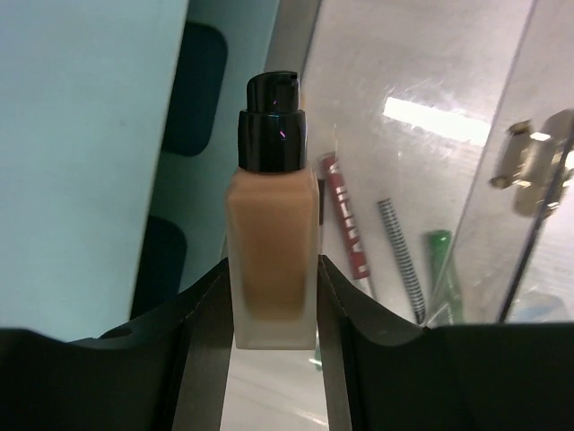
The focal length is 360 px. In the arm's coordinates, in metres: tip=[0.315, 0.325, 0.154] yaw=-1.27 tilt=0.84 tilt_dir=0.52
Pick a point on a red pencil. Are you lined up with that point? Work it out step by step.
Red pencil: at (345, 215)
Where the gripper would land if it went straight down: (276, 263)
Error right in the image ≈ 0.018 m
Error up in the image ≈ 0.014 m
Image right, in the arm's axes = (cos(yaw), sin(yaw)) = (cos(-1.27), sin(-1.27)) = (0.296, -0.955)
Image up, in the arm's axes = (-sin(yaw), cos(yaw)) = (0.955, 0.296)
Move = error right × image right + error up × image up = 0.018 × (0.296, -0.955) + 0.014 × (0.955, 0.296) = (0.019, -0.013) m
Goal = tip + move = (0.315, 0.325) + (0.019, -0.013) = (0.334, 0.312) m
Distance to move = √(0.019² + (-0.013)²) = 0.023 m
Lined up (within 0.02 m)? 0.023 ≥ 0.02, so no
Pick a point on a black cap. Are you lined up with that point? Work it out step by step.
Black cap: at (272, 142)
Where the gripper would land if it went straight down: (276, 263)
Error right in the image ≈ 0.008 m
Error up in the image ≈ 0.047 m
Image right, in the arm's axes = (cos(yaw), sin(yaw)) = (cos(-1.27), sin(-1.27)) = (0.296, -0.955)
Image up, in the arm's axes = (-sin(yaw), cos(yaw)) = (0.955, 0.296)
Move = error right × image right + error up × image up = 0.008 × (0.296, -0.955) + 0.047 × (0.955, 0.296) = (0.047, 0.006) m
Goal = tip + move = (0.315, 0.325) + (0.047, 0.006) = (0.362, 0.331) m
Distance to move = √(0.047² + 0.006²) = 0.047 m
Lined up (within 0.02 m)? 0.047 ≥ 0.02, so no
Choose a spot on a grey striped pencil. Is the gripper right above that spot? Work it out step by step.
Grey striped pencil: at (399, 256)
Where the gripper would land if it went straight down: (276, 263)
Error right in the image ≈ 0.056 m
Error up in the image ≈ -0.015 m
Image right, in the arm's axes = (cos(yaw), sin(yaw)) = (cos(-1.27), sin(-1.27)) = (0.296, -0.955)
Image up, in the arm's axes = (-sin(yaw), cos(yaw)) = (0.955, 0.296)
Move = error right × image right + error up × image up = 0.056 × (0.296, -0.955) + (-0.015) × (0.955, 0.296) = (0.002, -0.058) m
Goal = tip + move = (0.315, 0.325) + (0.002, -0.058) = (0.317, 0.267) m
Distance to move = √(0.002² + (-0.058)²) = 0.058 m
Lined up (within 0.02 m)? 0.058 ≥ 0.02, so no
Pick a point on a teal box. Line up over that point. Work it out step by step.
Teal box: at (81, 153)
Where the gripper would land if it went straight down: (276, 263)
Error right in the image ≈ -0.064 m
Error up in the image ≈ 0.046 m
Image right, in the arm's axes = (cos(yaw), sin(yaw)) = (cos(-1.27), sin(-1.27)) = (0.296, -0.955)
Image up, in the arm's axes = (-sin(yaw), cos(yaw)) = (0.955, 0.296)
Move = error right × image right + error up × image up = -0.064 × (0.296, -0.955) + 0.046 × (0.955, 0.296) = (0.025, 0.075) m
Goal = tip + move = (0.315, 0.325) + (0.025, 0.075) = (0.340, 0.400) m
Distance to move = √(0.025² + 0.075²) = 0.079 m
Lined up before moving (within 0.02 m)? 0.079 ≥ 0.02, so no
